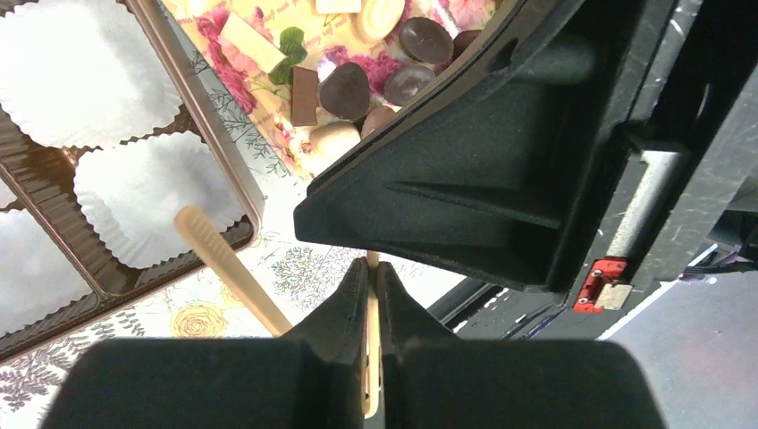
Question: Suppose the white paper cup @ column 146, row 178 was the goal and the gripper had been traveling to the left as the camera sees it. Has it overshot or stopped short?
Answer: stopped short

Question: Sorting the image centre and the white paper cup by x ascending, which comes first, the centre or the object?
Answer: the object

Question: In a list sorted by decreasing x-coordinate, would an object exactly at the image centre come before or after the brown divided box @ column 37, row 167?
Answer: before

